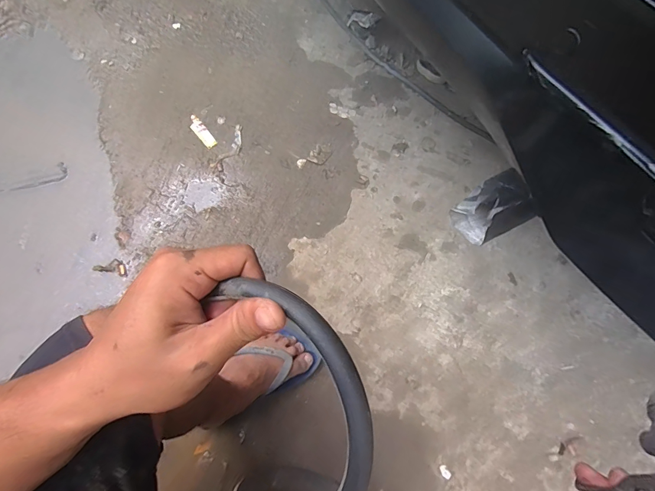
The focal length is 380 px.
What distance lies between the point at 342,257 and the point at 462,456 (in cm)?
44.4

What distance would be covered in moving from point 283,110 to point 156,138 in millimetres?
337

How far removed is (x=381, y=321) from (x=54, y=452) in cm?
66.5

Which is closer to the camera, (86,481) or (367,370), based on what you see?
(86,481)

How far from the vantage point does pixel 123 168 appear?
3.055 feet

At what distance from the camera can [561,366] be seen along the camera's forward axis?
2.677 ft

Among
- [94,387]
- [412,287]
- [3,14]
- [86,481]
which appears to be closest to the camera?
[94,387]

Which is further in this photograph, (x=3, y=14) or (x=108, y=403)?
(x=3, y=14)

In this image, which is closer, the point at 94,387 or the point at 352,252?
the point at 94,387

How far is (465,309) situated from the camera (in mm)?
842

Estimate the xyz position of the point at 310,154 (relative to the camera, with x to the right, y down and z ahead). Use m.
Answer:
(-0.043, -0.231, 0.955)

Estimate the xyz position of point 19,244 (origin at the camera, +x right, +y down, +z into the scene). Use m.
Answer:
(-0.737, -0.004, 0.866)

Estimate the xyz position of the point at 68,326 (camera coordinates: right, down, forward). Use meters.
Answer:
(-0.220, 0.069, 0.314)

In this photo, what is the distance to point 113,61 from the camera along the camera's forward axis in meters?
1.028

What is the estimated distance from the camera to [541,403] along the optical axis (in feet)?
2.611

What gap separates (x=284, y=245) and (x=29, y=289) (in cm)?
58.8

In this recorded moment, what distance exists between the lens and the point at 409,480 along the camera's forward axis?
73.3 cm

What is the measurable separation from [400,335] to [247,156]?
558 mm

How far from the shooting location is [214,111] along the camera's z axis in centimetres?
98.4

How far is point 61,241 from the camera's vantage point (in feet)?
2.848

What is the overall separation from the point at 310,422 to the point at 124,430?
53.8cm

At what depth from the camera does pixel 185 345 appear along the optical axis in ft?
0.703

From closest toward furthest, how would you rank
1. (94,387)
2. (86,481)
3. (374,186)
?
(94,387) < (86,481) < (374,186)
